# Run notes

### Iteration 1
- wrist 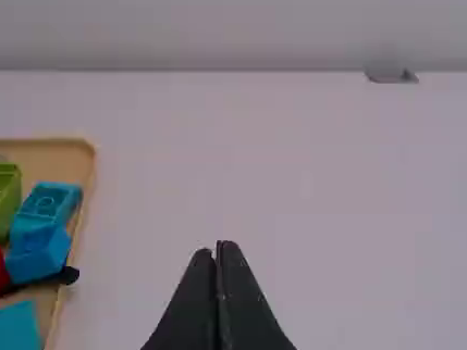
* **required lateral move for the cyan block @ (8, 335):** left

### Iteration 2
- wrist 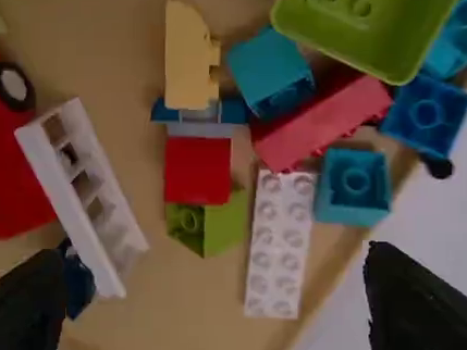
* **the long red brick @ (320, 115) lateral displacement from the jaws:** right: 1.9 in
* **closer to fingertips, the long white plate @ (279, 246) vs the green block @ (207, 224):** the green block

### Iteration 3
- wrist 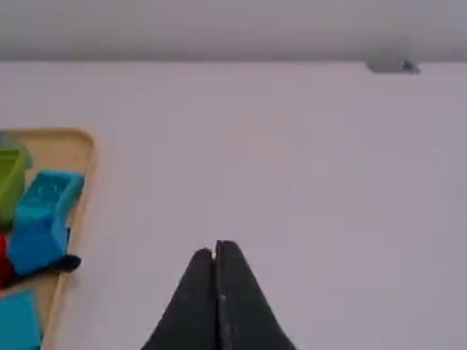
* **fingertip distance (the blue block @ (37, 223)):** 9.6 in
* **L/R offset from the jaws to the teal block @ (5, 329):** left: 4.7 in
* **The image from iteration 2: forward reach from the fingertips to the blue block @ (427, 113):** 4.3 in
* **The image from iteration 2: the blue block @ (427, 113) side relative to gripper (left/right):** right
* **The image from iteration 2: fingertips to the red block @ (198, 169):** 4.7 in
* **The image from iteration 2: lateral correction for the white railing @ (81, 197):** left: 2.6 in
